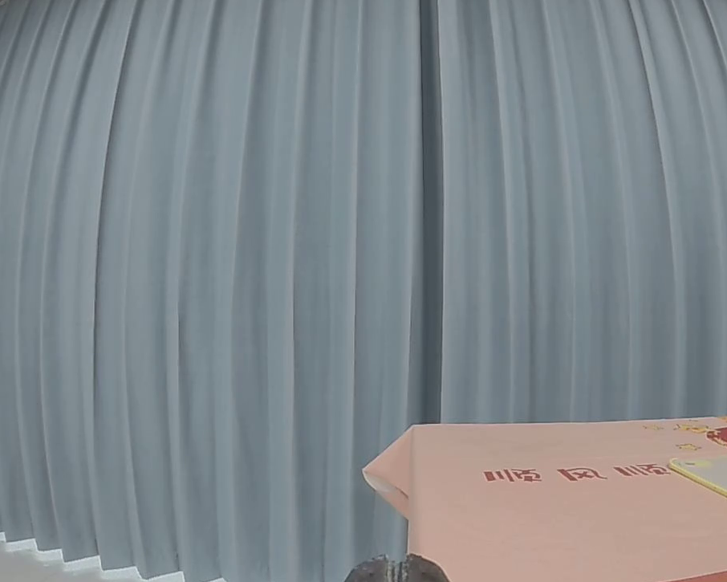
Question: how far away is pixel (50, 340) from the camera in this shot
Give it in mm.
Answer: That's 1389 millimetres.

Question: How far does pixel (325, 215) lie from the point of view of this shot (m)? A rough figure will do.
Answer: It's 1.35 metres away.

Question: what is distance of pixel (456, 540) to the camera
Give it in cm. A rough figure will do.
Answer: 28 centimetres or so.

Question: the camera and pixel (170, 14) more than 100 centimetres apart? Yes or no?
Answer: yes

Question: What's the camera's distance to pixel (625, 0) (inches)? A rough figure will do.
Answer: 55 inches from the camera.

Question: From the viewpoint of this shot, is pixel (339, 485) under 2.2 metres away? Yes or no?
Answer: yes

